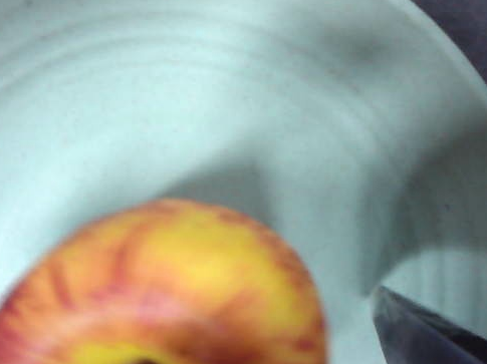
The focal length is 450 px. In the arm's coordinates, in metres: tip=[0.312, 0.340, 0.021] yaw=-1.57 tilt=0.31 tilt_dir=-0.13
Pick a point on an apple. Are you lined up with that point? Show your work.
Apple: at (173, 317)
Going straight down, the gripper lands at: (219, 298)
Error right in the picture: about -0.010 m
Error up in the picture: about 0.014 m (measured in the arm's xy plane; from this camera angle, the point appears below the landing spot)
Picture right, in the arm's axes = (cos(yaw), sin(yaw)) = (cos(-1.57), sin(-1.57)) = (0.001, -1.000)
Picture up, in the arm's axes = (-sin(yaw), cos(yaw)) = (1.000, 0.001)
Move = error right * picture right + error up * picture up = -0.010 * (0.001, -1.000) + 0.014 * (1.000, 0.001) = (0.014, 0.010) m
Target = tip + move = (0.312, 0.340) + (0.014, 0.010) = (0.326, 0.350) m
Distance to move = sqrt(0.014^2 + 0.010^2) = 0.017 m
Lined up (within 0.02 m)? 0.017 < 0.02, so yes
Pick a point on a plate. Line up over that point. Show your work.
Plate: at (297, 99)
Going straight down, the gripper lands at: (219, 298)
Error right in the picture: about 0.020 m
Error up in the picture: about 0.057 m
Picture right, in the arm's axes = (cos(yaw), sin(yaw)) = (cos(-1.57), sin(-1.57)) = (0.001, -1.000)
Picture up, in the arm's axes = (-sin(yaw), cos(yaw)) = (1.000, 0.001)
Move = error right * picture right + error up * picture up = 0.020 * (0.001, -1.000) + 0.057 * (1.000, 0.001) = (0.057, -0.020) m
Target = tip + move = (0.312, 0.340) + (0.057, -0.020) = (0.369, 0.320) m
Distance to move = sqrt(0.057^2 + (-0.020)^2) = 0.060 m
Lined up before the move (within 0.02 m)? 0.060 >= 0.02, so no
